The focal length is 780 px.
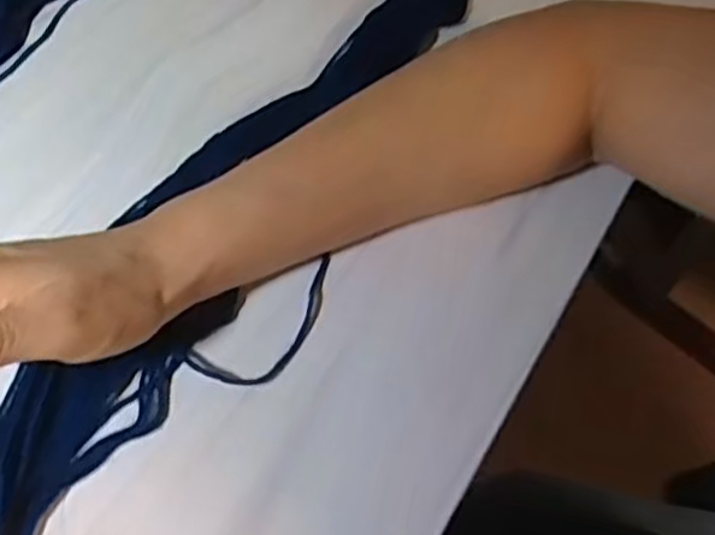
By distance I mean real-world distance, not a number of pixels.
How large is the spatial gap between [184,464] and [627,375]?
100.1 centimetres

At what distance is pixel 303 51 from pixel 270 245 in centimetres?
14.7

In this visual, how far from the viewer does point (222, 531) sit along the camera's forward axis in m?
0.31

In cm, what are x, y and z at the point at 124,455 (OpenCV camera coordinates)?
(-9.1, 7.2, 30.4)

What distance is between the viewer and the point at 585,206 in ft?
1.25

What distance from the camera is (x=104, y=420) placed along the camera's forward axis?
0.31m

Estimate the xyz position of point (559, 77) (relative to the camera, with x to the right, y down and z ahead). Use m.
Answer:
(0.084, -0.081, 0.341)

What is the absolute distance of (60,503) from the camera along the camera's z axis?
0.29 m

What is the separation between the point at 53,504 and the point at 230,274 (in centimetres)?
10.8

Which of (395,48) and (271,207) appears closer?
(271,207)

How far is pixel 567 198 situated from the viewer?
38.2cm

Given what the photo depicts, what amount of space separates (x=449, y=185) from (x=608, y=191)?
0.280 ft

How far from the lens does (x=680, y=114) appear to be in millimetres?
312

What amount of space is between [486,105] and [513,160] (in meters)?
0.03

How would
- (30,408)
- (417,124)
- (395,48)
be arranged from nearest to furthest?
(30,408), (417,124), (395,48)

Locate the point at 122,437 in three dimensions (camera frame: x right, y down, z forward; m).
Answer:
(-0.092, 0.066, 0.307)

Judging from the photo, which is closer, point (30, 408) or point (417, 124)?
point (30, 408)

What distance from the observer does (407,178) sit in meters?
0.34

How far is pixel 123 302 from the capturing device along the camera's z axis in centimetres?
27.1

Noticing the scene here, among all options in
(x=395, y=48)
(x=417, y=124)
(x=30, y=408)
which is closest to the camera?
(x=30, y=408)

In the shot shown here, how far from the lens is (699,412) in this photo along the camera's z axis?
119.4 centimetres

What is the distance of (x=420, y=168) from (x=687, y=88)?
10.4 centimetres
